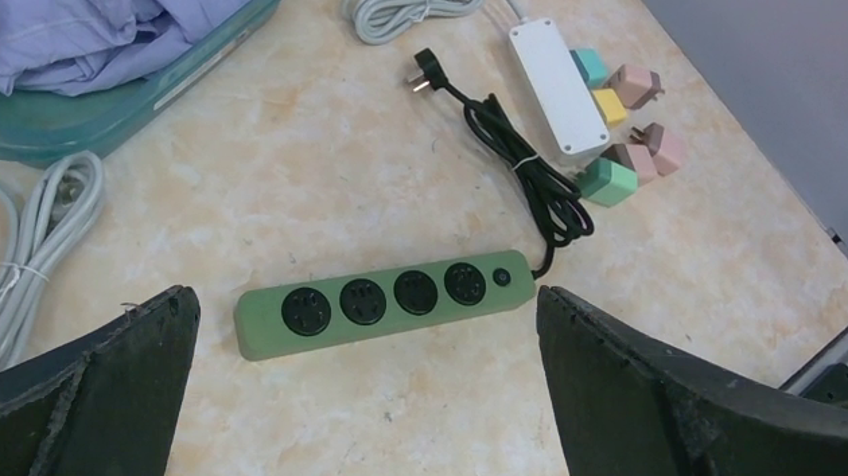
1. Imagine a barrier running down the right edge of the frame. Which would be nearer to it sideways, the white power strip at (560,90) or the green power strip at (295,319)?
The white power strip.
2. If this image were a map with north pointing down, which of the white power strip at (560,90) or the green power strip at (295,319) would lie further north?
The green power strip.
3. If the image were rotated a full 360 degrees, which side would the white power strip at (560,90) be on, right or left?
Right.
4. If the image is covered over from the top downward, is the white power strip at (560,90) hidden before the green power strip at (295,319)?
Yes.
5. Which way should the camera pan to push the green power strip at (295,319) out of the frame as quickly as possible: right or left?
Right.
